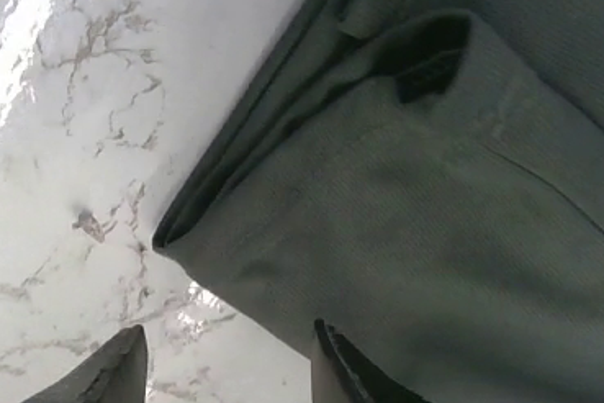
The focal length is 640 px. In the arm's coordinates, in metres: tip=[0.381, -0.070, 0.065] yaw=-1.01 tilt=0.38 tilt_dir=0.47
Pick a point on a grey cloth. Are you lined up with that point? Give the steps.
Grey cloth: at (457, 185)
Spot straight below the gripper: (220, 250)
Offset right in the image ≈ 0.067 m
Offset up in the image ≈ 0.020 m
Image right, in the arm's axes = (cos(yaw), sin(yaw)) = (cos(-1.01), sin(-1.01)) = (0.532, -0.847)
Image up, in the arm's axes = (-sin(yaw), cos(yaw)) = (0.847, 0.532)
Move = offset right × image right + offset up × image up = 0.067 × (0.532, -0.847) + 0.020 × (0.847, 0.532) = (0.053, -0.046) m
Target = tip + move = (0.381, -0.070) + (0.053, -0.046) = (0.434, -0.116) m
Length of the move = √(0.053² + (-0.046)²) = 0.070 m
Lined up (within 0.02 m)? 0.070 ≥ 0.02, so no
